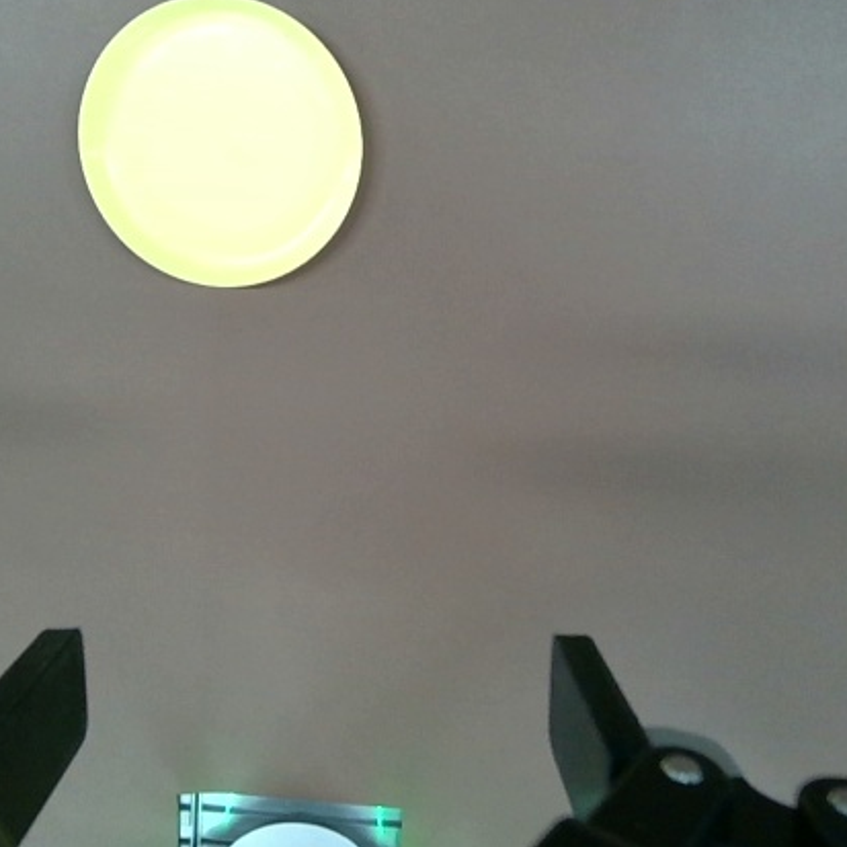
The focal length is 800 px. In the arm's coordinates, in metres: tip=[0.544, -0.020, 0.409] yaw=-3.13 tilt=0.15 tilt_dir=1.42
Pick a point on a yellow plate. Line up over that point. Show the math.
Yellow plate: at (220, 146)
Where the gripper would land: (370, 301)
Offset right in the picture: about -0.099 m
Offset up in the picture: about 0.106 m
Picture right, in the arm's axes = (cos(yaw), sin(yaw)) = (cos(-3.13), sin(-3.13)) = (-1.000, -0.012)
Picture up, in the arm's axes = (-sin(yaw), cos(yaw)) = (0.012, -1.000)
Move = offset right * picture right + offset up * picture up = -0.099 * (-1.000, -0.012) + 0.106 * (0.012, -1.000) = (0.100, -0.105) m
New position = tip + move = (0.544, -0.020) + (0.100, -0.105) = (0.644, -0.125) m
Distance to move = sqrt(0.100^2 + (-0.105)^2) = 0.145 m
Lined up to begin with (within 0.02 m)? 0.145 >= 0.02, so no
